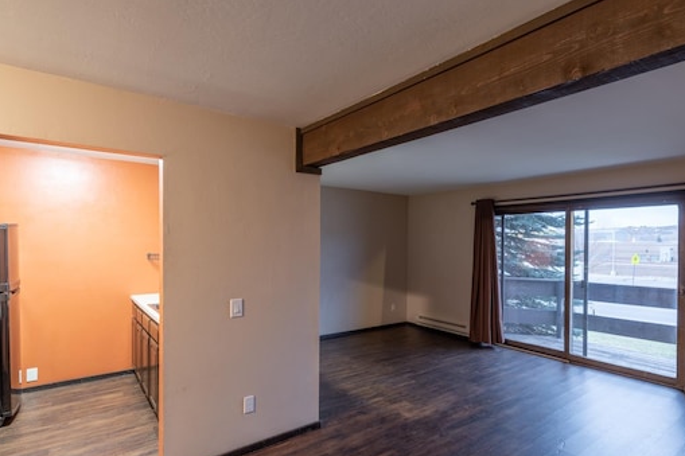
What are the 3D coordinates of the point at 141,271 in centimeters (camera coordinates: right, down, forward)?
(-224, 50, 432)

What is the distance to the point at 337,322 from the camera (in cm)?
585

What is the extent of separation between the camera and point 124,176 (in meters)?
4.26

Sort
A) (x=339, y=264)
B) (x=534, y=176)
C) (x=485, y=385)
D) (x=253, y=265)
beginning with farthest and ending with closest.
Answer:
(x=339, y=264) > (x=534, y=176) > (x=485, y=385) > (x=253, y=265)

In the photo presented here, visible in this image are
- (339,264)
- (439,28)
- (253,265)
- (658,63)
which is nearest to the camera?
(658,63)

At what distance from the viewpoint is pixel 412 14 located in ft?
4.53

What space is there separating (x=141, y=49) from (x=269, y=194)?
47.6 inches

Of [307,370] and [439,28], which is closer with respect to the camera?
[439,28]

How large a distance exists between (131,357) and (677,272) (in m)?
5.97

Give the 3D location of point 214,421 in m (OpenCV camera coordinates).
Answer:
(-0.86, 1.32, 2.51)

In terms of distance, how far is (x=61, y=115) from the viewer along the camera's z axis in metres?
2.09

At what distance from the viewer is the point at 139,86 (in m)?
2.20

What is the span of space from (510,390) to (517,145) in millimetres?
2453

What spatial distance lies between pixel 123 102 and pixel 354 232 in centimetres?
418

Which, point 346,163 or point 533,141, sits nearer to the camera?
point 533,141

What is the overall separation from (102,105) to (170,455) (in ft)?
7.00

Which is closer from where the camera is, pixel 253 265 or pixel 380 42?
pixel 380 42

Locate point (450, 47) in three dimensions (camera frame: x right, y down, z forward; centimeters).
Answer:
(48, -79, 161)

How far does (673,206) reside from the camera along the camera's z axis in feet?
12.0

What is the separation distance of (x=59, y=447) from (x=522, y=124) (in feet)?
13.3

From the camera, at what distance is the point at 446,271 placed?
6.02 m

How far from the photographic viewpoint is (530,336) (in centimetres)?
495

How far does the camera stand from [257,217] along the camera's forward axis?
8.86 feet
